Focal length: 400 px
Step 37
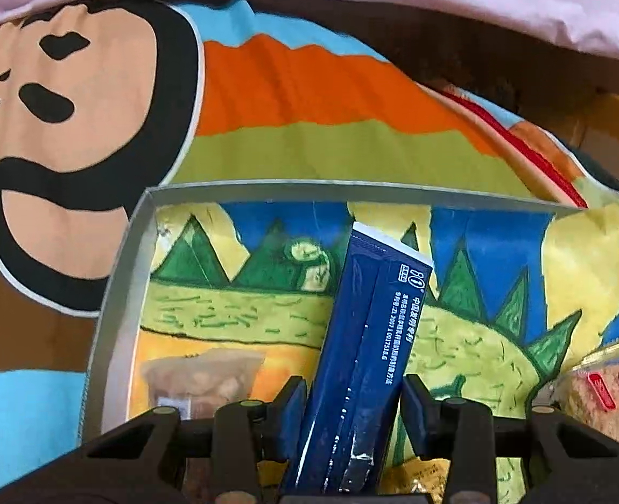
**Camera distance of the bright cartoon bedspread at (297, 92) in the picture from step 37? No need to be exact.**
About 267 millimetres

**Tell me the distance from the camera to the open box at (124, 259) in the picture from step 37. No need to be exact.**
About 192 millimetres

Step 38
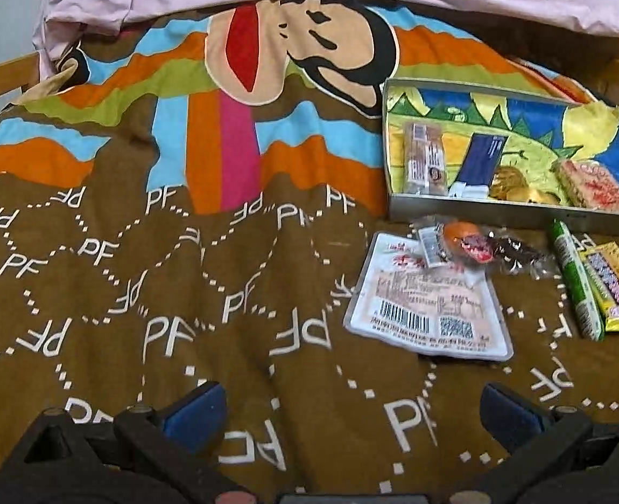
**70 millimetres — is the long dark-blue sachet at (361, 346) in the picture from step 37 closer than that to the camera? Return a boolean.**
False

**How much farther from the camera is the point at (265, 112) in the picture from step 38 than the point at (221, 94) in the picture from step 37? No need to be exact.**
181 millimetres

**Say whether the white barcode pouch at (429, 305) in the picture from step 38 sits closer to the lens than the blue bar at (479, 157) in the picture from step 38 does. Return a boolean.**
True

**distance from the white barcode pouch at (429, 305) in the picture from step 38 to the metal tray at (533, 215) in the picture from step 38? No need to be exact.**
About 166 millimetres

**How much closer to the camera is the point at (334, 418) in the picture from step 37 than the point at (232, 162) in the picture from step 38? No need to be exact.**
262 millimetres

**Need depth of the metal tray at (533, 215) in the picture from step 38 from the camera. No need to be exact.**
About 325 millimetres

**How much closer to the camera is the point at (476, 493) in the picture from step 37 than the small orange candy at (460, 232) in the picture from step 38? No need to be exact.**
239 millimetres

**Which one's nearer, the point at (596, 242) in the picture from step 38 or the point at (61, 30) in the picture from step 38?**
The point at (596, 242) in the picture from step 38

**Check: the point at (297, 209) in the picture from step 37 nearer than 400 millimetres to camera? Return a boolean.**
True

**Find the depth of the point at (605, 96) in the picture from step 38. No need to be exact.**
About 595 millimetres

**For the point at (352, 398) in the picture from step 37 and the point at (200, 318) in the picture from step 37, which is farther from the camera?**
The point at (200, 318) in the picture from step 37

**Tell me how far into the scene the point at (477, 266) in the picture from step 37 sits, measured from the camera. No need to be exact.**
About 241 millimetres

